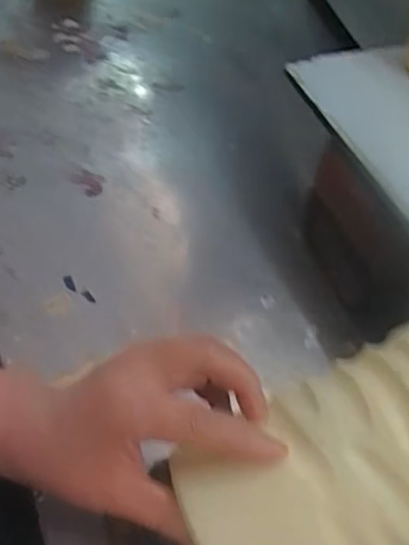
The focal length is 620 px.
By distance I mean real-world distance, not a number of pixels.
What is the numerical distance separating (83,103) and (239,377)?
43.3 cm

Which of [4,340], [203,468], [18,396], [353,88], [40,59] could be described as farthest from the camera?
[40,59]

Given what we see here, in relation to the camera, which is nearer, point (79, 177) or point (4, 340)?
point (4, 340)

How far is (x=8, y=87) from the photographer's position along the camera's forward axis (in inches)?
25.80

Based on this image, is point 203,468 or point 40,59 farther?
point 40,59

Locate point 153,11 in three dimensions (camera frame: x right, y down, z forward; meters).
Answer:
(-0.062, -0.318, 0.755)

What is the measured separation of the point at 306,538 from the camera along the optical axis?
0.296m

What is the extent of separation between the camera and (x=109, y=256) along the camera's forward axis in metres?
0.541

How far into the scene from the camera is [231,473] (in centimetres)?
30.5

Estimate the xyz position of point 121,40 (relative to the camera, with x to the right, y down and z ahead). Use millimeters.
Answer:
(-98, -273, 730)

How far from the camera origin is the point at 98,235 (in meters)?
0.555

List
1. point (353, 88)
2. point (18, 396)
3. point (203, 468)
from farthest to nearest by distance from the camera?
point (353, 88) > point (18, 396) > point (203, 468)

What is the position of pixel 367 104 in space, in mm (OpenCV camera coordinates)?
(141, -145, 543)

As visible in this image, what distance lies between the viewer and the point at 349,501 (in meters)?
0.295

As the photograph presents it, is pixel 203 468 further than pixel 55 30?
No

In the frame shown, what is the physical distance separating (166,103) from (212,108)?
0.050m

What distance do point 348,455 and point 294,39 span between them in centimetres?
59.6

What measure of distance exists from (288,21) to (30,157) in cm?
38.5

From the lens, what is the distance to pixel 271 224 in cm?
59.6

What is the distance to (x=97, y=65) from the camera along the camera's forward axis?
0.694 m

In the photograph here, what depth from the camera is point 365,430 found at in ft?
0.995

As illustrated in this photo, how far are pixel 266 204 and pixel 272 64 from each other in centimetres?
21.3

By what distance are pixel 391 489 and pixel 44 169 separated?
0.439 m
